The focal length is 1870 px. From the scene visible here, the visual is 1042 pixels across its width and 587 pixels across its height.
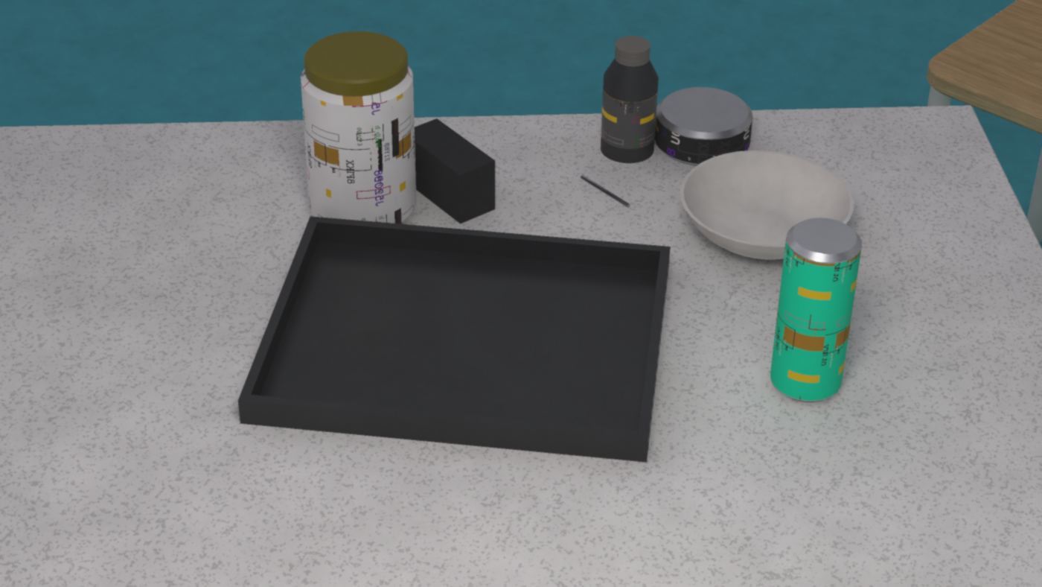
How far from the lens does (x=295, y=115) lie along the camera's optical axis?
3.14m

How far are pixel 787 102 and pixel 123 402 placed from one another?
79.11 inches

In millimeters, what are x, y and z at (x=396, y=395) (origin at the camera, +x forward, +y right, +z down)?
(1374, -92, 75)

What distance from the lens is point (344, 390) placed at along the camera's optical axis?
4.519ft

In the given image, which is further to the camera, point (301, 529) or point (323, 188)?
point (323, 188)

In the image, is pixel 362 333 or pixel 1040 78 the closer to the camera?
pixel 362 333

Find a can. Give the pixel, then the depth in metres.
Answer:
(702,124), 1.622 metres

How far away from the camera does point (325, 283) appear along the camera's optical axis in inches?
58.42

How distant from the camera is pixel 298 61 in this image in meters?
3.28

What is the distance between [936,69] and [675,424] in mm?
1156

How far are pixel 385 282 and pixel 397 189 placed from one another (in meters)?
0.09

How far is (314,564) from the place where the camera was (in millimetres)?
1238

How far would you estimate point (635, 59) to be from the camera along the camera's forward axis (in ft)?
5.20

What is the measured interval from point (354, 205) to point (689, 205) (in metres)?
0.28

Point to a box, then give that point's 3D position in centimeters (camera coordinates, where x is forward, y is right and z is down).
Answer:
(453, 172), at (153.4, -5.5, -9.9)

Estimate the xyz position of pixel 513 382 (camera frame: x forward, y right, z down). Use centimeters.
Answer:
(138.7, -0.5, 6.6)

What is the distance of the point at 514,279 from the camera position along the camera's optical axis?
149.1cm

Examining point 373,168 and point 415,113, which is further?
point 415,113

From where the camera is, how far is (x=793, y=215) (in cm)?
156.6
